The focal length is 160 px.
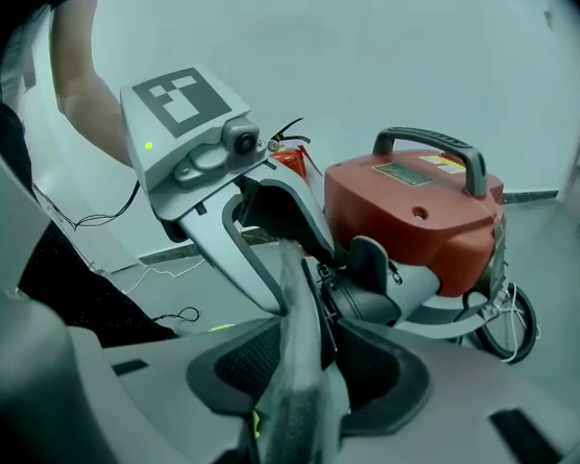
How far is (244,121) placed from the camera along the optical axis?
10.5cm

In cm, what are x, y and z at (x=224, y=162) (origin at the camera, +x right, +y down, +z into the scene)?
(-4.7, -5.0, 10.5)

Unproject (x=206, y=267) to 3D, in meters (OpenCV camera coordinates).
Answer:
(-0.459, 0.186, 0.793)

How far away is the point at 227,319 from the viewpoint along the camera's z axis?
53.1cm

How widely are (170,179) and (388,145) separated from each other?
0.786 feet

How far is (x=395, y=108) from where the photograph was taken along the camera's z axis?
0.379 m

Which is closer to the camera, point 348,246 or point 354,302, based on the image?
point 354,302

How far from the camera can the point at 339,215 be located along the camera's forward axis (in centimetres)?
15.2

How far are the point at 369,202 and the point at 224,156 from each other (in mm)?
111

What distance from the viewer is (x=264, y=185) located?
132mm

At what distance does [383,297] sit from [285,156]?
43.7 centimetres

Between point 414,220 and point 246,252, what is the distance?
0.113 m

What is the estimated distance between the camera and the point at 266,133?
0.492 metres

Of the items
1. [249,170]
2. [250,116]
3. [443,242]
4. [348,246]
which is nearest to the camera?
[443,242]

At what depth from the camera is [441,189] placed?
9.9 centimetres

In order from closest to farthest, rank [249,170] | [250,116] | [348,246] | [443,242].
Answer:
[443,242] < [249,170] < [348,246] < [250,116]

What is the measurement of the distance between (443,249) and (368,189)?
0.077 meters

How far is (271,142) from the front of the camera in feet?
1.389

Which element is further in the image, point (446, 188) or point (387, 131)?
point (387, 131)

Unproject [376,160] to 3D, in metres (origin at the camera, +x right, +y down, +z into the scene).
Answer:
(0.107, -0.094, 0.173)

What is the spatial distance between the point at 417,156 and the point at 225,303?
0.731 meters

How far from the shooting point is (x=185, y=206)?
0.313 ft

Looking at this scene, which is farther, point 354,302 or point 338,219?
point 338,219
